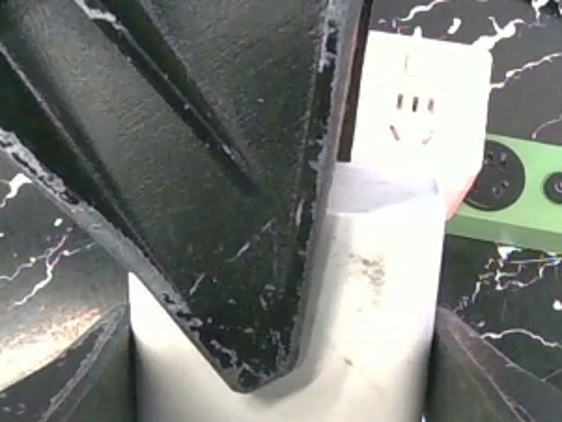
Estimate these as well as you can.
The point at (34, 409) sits four inches from the camera.
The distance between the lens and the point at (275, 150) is four inches.
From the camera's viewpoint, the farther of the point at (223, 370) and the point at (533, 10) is the point at (533, 10).
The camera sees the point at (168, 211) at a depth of four inches.
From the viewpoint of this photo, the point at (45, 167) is four inches away.
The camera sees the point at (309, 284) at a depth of four inches.
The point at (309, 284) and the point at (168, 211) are one inch apart.
